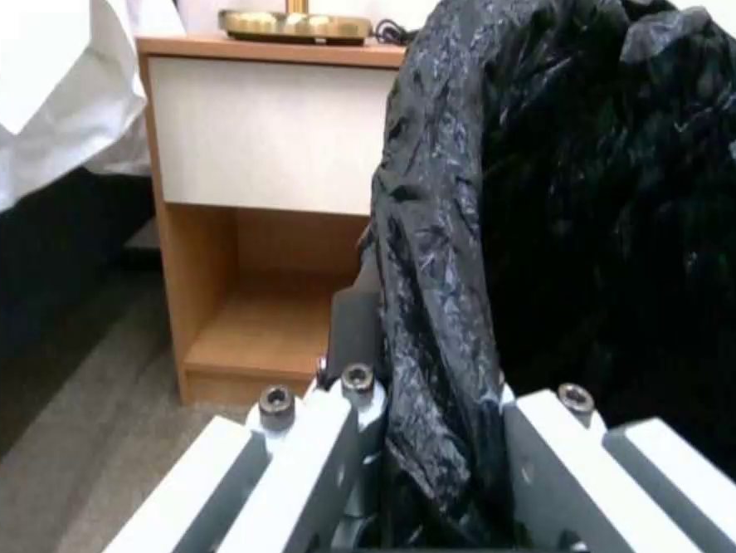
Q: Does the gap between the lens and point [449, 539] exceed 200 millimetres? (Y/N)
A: N
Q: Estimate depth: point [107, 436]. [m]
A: 0.630 metres
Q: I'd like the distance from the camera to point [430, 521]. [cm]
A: 8.6 centimetres
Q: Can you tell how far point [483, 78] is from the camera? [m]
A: 0.122 metres
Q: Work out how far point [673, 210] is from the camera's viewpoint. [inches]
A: 7.0 inches
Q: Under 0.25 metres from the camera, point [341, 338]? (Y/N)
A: Y
